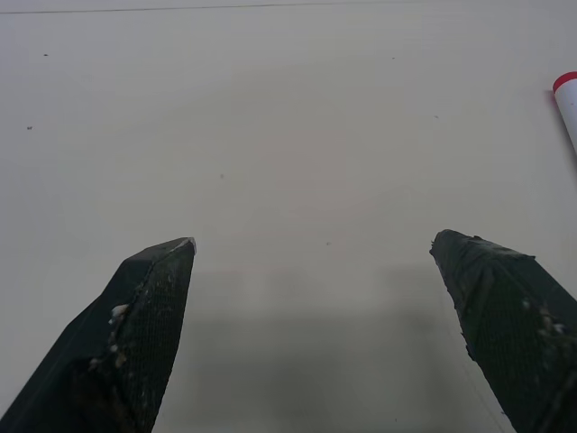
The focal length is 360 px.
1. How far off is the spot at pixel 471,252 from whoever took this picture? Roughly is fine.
~8 cm
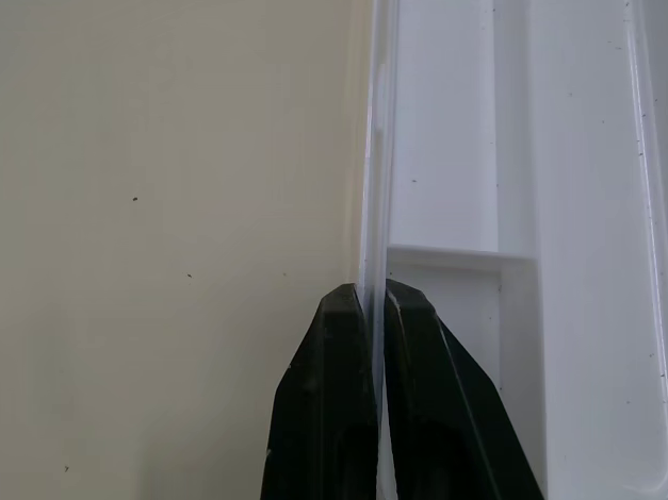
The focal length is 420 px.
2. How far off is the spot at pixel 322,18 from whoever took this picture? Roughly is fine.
~12 cm
